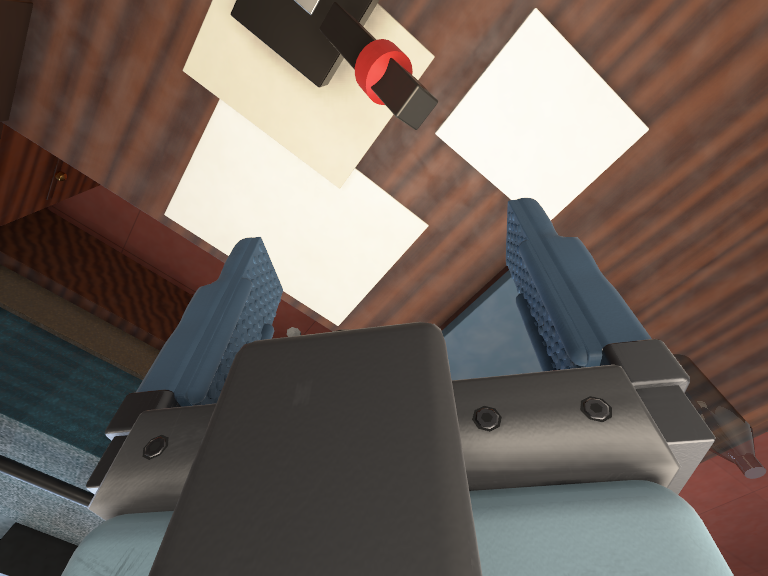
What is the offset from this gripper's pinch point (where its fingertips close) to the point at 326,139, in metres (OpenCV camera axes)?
(-0.083, -0.198, 0.405)

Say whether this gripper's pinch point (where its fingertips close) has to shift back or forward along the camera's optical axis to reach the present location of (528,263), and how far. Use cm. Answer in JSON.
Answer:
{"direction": "back", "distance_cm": 4.2}

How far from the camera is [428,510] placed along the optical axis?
0.037 meters

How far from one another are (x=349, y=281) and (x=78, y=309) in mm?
1148

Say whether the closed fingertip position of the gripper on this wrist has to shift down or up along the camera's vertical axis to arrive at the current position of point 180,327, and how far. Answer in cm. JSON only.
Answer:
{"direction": "down", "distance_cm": 2.8}

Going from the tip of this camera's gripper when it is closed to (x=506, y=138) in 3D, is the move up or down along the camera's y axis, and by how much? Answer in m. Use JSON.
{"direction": "up", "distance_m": 0.190}

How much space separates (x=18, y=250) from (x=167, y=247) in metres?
0.441

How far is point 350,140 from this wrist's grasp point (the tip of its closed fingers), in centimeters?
45.2

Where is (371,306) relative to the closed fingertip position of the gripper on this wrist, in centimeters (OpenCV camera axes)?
(-2.3, 4.9, 55.4)

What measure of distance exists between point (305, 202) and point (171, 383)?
54.7 cm

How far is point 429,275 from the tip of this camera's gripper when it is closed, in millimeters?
519

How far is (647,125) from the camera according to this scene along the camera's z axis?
52.9cm

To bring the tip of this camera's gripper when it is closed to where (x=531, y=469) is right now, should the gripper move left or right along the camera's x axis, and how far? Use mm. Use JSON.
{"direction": "right", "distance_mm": 21}

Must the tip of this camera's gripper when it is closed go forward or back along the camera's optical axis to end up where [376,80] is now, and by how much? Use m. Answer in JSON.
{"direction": "forward", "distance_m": 0.158}

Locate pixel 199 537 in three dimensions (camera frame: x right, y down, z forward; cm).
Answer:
(-1.8, 2.4, 3.8)

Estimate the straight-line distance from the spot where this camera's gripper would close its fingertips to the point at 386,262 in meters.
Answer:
0.504

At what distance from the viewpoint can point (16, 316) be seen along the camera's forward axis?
3.918 feet

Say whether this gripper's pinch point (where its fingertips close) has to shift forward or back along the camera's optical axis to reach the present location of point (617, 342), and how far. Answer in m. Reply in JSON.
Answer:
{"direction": "back", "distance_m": 0.072}

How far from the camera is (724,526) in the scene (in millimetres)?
2250

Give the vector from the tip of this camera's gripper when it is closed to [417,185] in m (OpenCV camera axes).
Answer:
(0.050, -0.139, 0.436)
